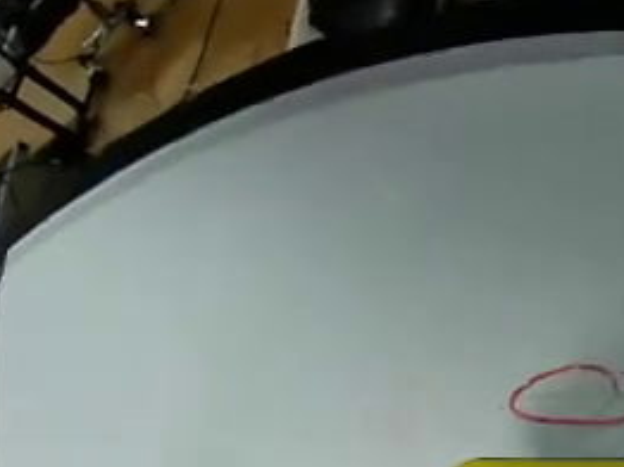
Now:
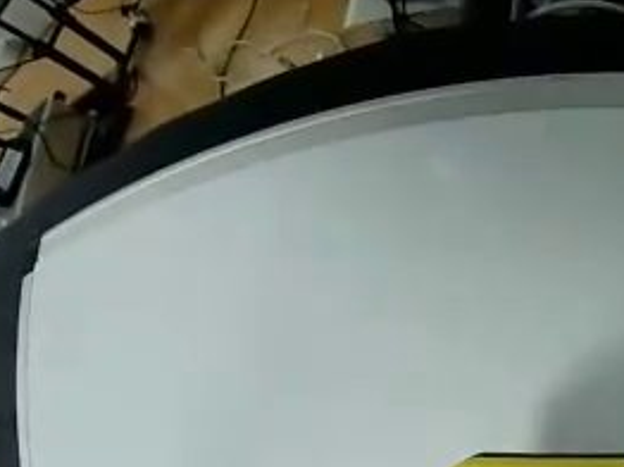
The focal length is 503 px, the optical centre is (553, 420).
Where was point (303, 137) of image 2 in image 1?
[216, 136]
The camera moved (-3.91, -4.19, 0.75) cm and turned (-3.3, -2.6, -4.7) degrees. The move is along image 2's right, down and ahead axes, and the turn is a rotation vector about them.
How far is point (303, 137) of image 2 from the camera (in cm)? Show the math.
Match in image 1: (216, 136)
Lens distortion: too large to triangulate
Depth by eye ≈ 15.9 cm
